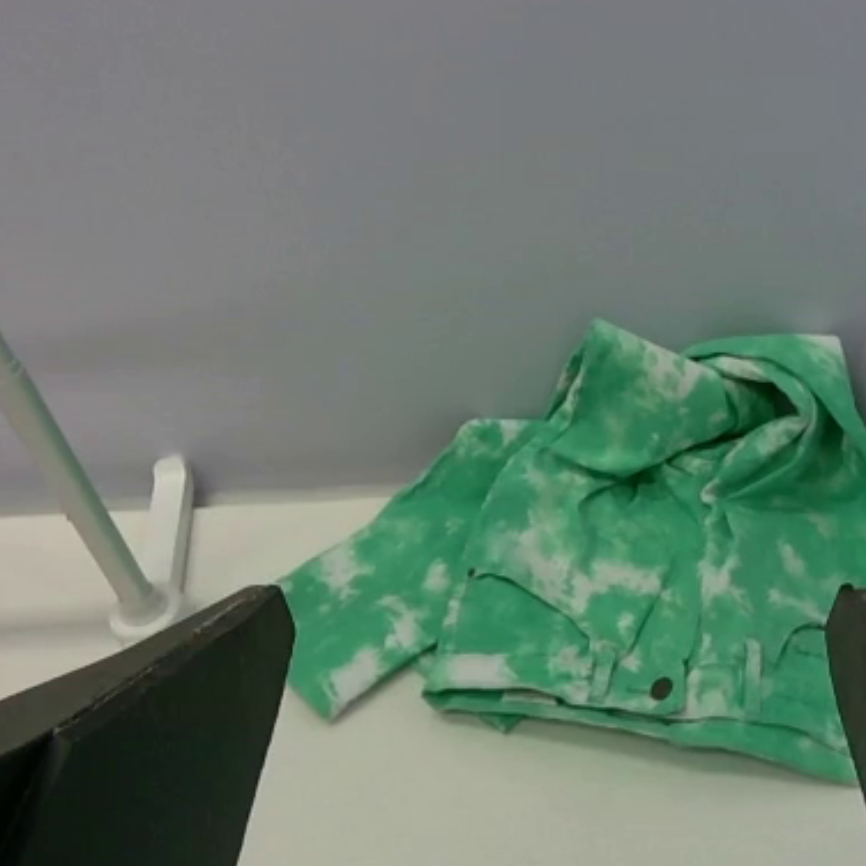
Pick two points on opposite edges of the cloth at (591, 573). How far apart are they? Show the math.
True span ≈ 30.9 cm
Endpoints: (574, 719), (621, 333)
Span in the image = √((621 - 574)² + (719 - 333)²) = 389 px
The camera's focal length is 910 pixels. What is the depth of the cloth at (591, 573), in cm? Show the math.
Depth = focal length · true span / span in the image = 910 · 30.9 / 389 = 72.3 cm
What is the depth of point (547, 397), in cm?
80.5
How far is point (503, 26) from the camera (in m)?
0.590
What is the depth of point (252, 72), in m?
0.599
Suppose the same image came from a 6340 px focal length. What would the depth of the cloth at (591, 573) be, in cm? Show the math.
Depth = focal length · true span / span in the image = 6340 · 30.9 / 389 = 503.6 cm
